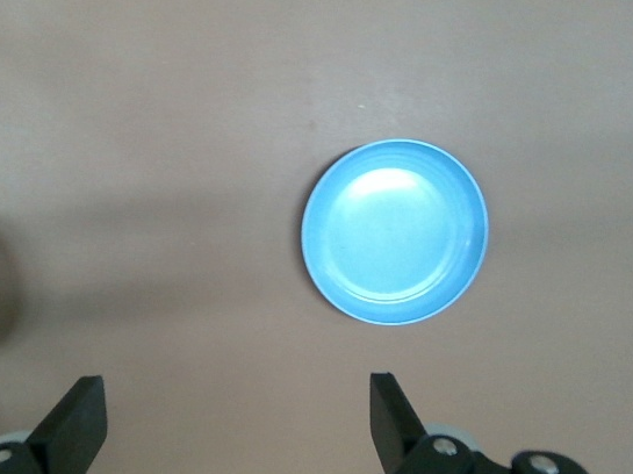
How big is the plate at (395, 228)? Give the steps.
Real size ≈ 19.6 cm
Edge pixels: (302, 232), (488, 232)
Size in the image = 488 - 302 = 186 px
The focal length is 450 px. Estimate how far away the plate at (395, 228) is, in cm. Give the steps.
Depth = focal length * real size / size in the image = 450 * 19.6 / 186 = 47.4 cm
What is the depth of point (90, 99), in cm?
46.3
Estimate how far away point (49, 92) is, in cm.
46.1
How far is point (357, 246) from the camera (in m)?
0.482
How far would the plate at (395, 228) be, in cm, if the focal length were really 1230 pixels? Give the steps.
Depth = focal length * real size / size in the image = 1230 * 19.6 / 186 = 129.6 cm
